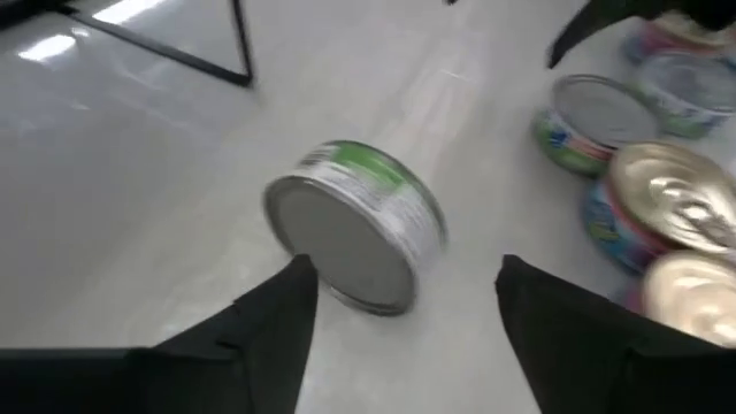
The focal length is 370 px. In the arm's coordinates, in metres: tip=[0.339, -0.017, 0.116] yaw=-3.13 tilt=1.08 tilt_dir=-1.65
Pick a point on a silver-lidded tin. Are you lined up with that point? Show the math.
Silver-lidded tin: at (688, 292)
Where the gripper would land if lowered vertically: (359, 383)
Error right in the image ≈ 0.163 m
Error up in the image ≈ 0.035 m
Image right, in the arm's axes = (cos(yaw), sin(yaw)) = (cos(-3.13), sin(-3.13)) = (-1.000, -0.012)
Image up, in the arm's axes = (-sin(yaw), cos(yaw)) = (0.012, -1.000)
Move = error right × image right + error up × image up = 0.163 × (-1.000, -0.012) + 0.035 × (0.012, -1.000) = (-0.163, -0.037) m
Goal = tip + move = (0.339, -0.017) + (-0.163, -0.037) = (0.176, -0.054) m
Distance to move = √((-0.163)² + (-0.037)²) = 0.167 m
Lined up (within 0.02 m)? 0.167 ≥ 0.02, so no
